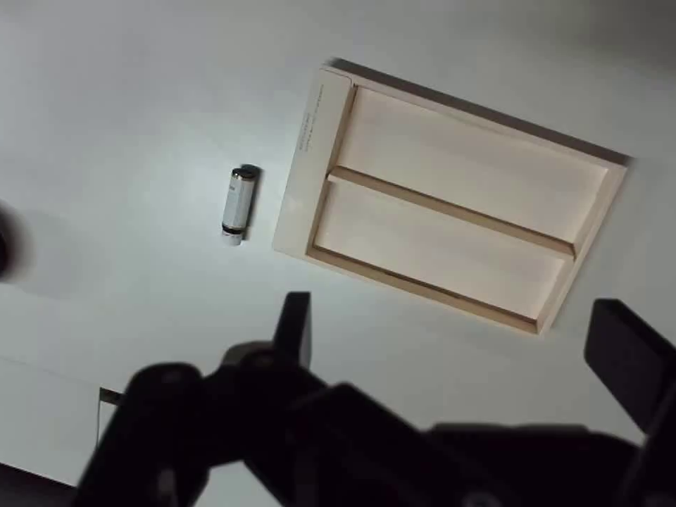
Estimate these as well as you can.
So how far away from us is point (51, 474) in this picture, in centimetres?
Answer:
71.9
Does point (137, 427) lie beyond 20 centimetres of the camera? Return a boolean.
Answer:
false
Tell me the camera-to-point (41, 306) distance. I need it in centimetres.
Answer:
63.1
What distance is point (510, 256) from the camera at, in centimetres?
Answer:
50.4
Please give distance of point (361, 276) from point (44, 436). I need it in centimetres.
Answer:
49.7
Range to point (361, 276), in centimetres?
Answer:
52.8
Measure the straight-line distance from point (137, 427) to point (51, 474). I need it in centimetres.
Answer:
76.8
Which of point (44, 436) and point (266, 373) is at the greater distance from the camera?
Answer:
point (44, 436)
